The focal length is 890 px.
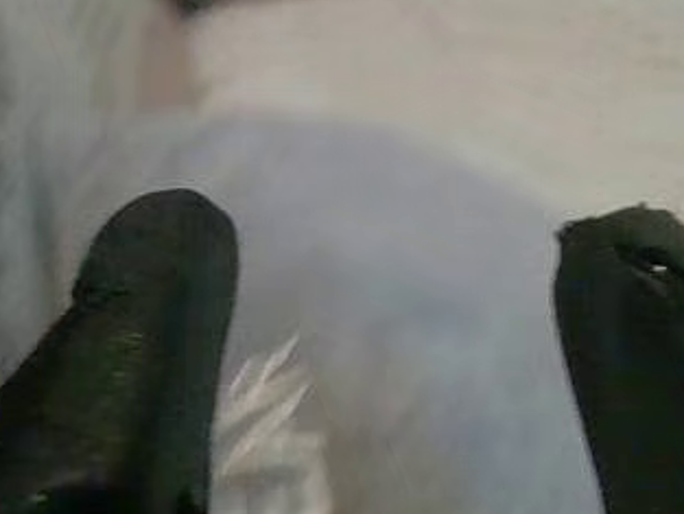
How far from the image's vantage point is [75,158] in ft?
1.280

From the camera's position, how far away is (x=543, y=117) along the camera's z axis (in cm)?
72.1

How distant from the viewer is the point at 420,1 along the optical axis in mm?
1000

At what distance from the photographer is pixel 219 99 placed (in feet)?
2.716

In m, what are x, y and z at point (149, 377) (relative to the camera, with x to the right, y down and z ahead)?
(-0.014, 0.009, 0.067)

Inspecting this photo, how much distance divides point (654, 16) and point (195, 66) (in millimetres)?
460

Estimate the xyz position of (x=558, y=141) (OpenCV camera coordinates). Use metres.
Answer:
(0.166, -0.089, 0.683)

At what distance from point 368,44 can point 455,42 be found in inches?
3.50

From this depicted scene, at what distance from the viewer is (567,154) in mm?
663

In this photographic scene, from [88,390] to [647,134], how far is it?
0.661m

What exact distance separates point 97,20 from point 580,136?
0.365 m

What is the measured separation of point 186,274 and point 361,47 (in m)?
0.848

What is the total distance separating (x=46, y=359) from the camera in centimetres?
7.1

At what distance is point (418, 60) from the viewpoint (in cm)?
84.9

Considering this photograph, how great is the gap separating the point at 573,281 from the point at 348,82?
2.472 feet

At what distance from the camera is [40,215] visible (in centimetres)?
31.6

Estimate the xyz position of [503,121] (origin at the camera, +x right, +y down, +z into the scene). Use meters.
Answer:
(0.132, -0.110, 0.722)

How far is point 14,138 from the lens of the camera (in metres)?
0.314
